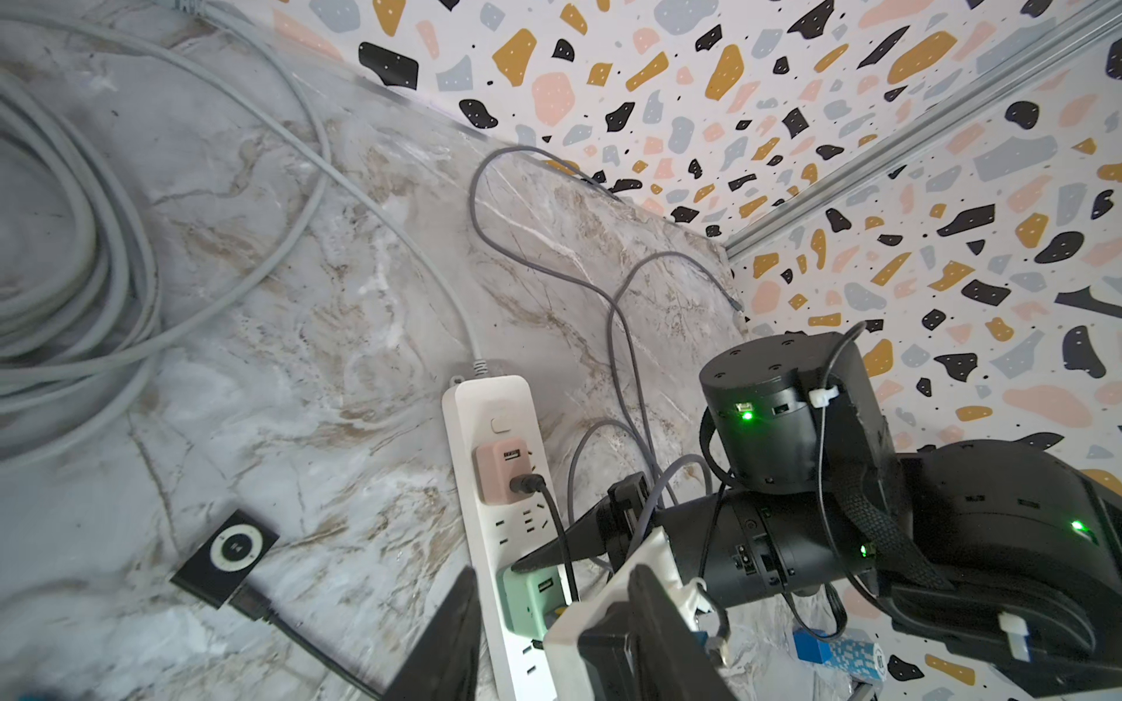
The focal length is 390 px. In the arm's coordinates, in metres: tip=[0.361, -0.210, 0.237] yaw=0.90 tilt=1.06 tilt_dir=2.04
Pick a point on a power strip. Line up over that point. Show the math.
Power strip: at (488, 407)
Where the gripper would land: (348, 576)
Gap right in the picture ≈ 0.073 m
Gap up in the picture ≈ 0.113 m
Picture right, in the arm's axes = (cos(yaw), sin(yaw)) = (cos(0.90), sin(0.90)) = (0.622, 0.783)
Picture up, in the arm's axes = (-sin(yaw), cos(yaw)) = (-0.783, 0.622)
Move = gap right × picture right + gap up × picture up = 0.073 × (0.622, 0.783) + 0.113 × (-0.783, 0.622) = (-0.043, 0.127) m
New position = tip + move = (0.361, -0.210) + (-0.043, 0.127) = (0.318, -0.083) m
Length of the move = √((-0.043)² + 0.127²) = 0.134 m
Lined up before moving (within 0.02 m)? 0.134 ≥ 0.02, so no
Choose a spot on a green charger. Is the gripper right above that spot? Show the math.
Green charger: at (532, 592)
Where the gripper would land: (348, 576)
Gap right in the picture ≈ 0.096 m
Gap up in the picture ≈ -0.010 m
Picture right, in the arm's axes = (cos(yaw), sin(yaw)) = (cos(0.90), sin(0.90)) = (0.622, 0.783)
Picture up, in the arm's axes = (-sin(yaw), cos(yaw)) = (-0.783, 0.622)
Move = gap right × picture right + gap up × picture up = 0.096 × (0.622, 0.783) + (-0.010) × (-0.783, 0.622) = (0.068, 0.069) m
New position = tip + move = (0.361, -0.210) + (0.068, 0.069) = (0.429, -0.141) m
Length of the move = √(0.068² + 0.069²) = 0.097 m
Lined up (within 0.02 m)? 0.097 ≥ 0.02, so no
